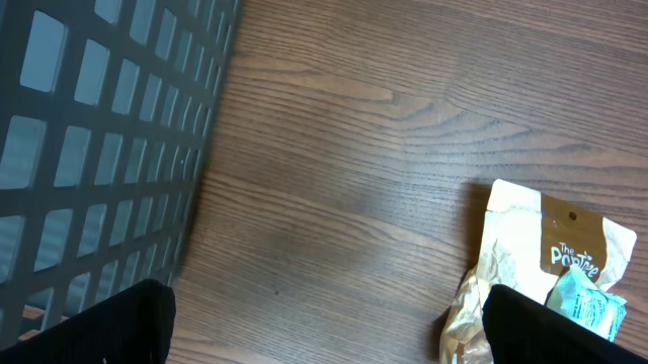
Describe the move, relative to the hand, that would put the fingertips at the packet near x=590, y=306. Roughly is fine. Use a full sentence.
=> Reaching the packet near x=590, y=306 means the fingers travel 194 mm to the right, 113 mm down and 103 mm forward.
